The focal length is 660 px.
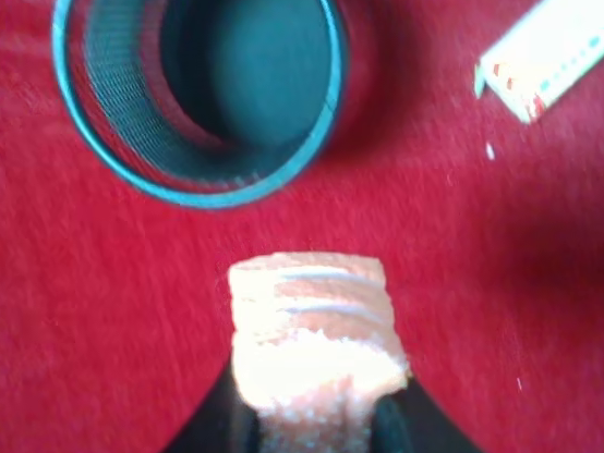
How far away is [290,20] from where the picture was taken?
277 mm

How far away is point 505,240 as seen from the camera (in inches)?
11.87

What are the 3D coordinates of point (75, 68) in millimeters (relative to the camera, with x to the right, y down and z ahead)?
(-70, -49, 205)

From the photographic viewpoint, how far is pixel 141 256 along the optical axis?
0.322m

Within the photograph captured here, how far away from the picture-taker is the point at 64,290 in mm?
331

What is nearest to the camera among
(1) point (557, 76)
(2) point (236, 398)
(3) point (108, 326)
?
(2) point (236, 398)

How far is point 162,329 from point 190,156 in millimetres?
115

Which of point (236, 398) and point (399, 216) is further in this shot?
point (399, 216)

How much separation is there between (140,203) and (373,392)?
0.244 metres

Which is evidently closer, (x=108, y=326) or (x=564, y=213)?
(x=564, y=213)

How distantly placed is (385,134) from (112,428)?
0.210 metres

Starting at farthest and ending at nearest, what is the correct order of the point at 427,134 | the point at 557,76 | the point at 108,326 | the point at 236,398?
the point at 108,326, the point at 427,134, the point at 557,76, the point at 236,398

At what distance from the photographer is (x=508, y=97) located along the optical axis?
0.877ft

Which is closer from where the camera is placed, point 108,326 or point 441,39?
point 441,39

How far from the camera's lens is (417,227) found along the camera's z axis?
304 millimetres

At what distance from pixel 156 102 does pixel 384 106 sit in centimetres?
9.8

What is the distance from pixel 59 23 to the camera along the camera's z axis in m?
0.196

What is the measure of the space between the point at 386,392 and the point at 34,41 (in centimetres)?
26.8

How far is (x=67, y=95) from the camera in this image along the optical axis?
202 mm

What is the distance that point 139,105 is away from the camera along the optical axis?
0.249 meters

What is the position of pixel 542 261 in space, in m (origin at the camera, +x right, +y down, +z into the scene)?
(0.108, 0.016, 0.303)

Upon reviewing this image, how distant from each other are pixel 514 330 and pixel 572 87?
0.369ft

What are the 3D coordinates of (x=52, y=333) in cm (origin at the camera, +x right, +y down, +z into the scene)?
(-12.8, 5.5, 33.9)
